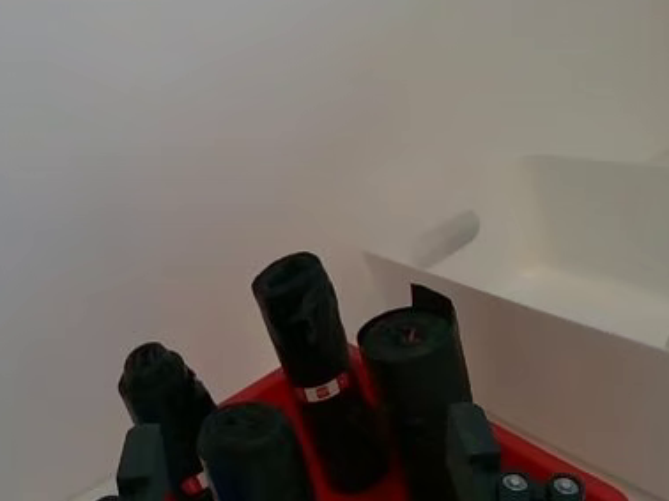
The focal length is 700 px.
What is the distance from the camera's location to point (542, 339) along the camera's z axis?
0.407m

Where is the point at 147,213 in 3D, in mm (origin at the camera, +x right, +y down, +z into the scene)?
(-138, -28, 507)

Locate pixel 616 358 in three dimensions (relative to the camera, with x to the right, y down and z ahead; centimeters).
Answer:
(14.2, 5.4, 36.9)

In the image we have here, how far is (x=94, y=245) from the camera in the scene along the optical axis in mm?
490

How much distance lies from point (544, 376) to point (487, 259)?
21.6 cm

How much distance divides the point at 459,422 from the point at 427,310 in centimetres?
15.8

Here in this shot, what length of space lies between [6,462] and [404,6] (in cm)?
47.7

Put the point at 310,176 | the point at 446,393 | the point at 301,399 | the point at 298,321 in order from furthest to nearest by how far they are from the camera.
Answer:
the point at 310,176, the point at 301,399, the point at 298,321, the point at 446,393

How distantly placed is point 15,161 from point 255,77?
189 mm

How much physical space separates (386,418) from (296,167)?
0.286 metres

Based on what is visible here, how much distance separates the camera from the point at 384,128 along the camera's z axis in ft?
1.999

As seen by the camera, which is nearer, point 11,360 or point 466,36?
point 11,360

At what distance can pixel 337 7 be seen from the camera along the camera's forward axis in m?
0.556

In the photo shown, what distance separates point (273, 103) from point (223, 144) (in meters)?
0.053

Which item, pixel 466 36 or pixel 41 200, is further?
pixel 466 36

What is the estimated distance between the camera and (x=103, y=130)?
18.70 inches

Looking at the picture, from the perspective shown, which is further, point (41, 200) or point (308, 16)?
point (308, 16)

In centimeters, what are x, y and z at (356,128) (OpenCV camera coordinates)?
(1.8, -10.4, 59.3)

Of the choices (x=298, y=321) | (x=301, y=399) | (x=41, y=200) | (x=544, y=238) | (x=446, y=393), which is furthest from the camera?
(x=544, y=238)

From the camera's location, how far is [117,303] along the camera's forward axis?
511 millimetres

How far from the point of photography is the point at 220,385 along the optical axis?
57.9 cm

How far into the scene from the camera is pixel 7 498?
49.9cm

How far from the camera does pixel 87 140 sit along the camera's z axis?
0.471 meters
